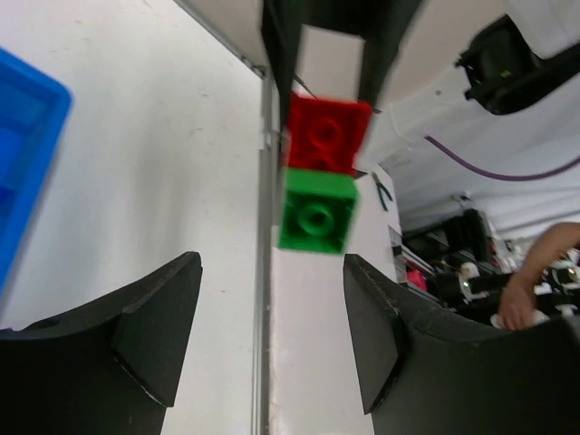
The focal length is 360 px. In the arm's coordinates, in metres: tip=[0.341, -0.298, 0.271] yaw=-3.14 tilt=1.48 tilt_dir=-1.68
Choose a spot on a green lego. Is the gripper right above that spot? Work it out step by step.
Green lego: at (321, 198)
Where the gripper would land: (40, 343)
Offset right in the picture ≈ 0.002 m
Offset up in the picture ≈ 0.021 m
Picture right, in the arm's axes = (cos(yaw), sin(yaw)) = (cos(-3.14), sin(-3.14)) = (-1.000, -0.002)
Picture up, in the arm's axes = (-sin(yaw), cos(yaw)) = (0.002, -1.000)
Move = offset right × picture right + offset up × picture up = 0.002 × (-1.000, -0.002) + 0.021 × (0.002, -1.000) = (-0.002, -0.021) m
Target = tip + move = (0.341, -0.298) + (-0.002, -0.021) = (0.339, -0.319) m
Distance to move = √((-0.002)² + (-0.021)²) = 0.021 m
Lined up (within 0.02 m)? 0.021 ≥ 0.02, so no
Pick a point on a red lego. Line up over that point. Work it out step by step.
Red lego: at (327, 129)
Where the gripper would land: (40, 343)
Offset right in the picture ≈ -0.005 m, after correcting for the viewing angle (in raw pixels, the point is right of the landing spot)
Offset up in the picture ≈ 0.049 m
Picture right, in the arm's axes = (cos(yaw), sin(yaw)) = (cos(-3.14), sin(-3.14)) = (-1.000, -0.002)
Picture up, in the arm's axes = (-sin(yaw), cos(yaw)) = (0.002, -1.000)
Move = offset right × picture right + offset up × picture up = -0.005 × (-1.000, -0.002) + 0.049 × (0.002, -1.000) = (0.005, -0.049) m
Target = tip + move = (0.341, -0.298) + (0.005, -0.049) = (0.346, -0.347) m
Distance to move = √(0.005² + (-0.049)²) = 0.049 m
Lined up before moving (within 0.02 m)? 0.049 ≥ 0.02, so no
